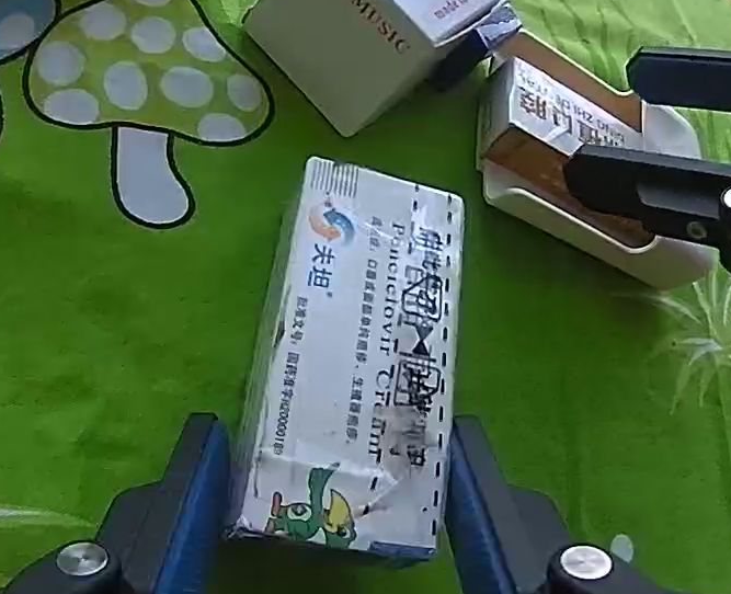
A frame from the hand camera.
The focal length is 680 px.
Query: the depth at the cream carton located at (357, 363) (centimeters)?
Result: 11.5 centimetres
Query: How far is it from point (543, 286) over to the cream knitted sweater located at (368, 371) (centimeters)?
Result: not in this picture
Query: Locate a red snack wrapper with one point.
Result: not in the image
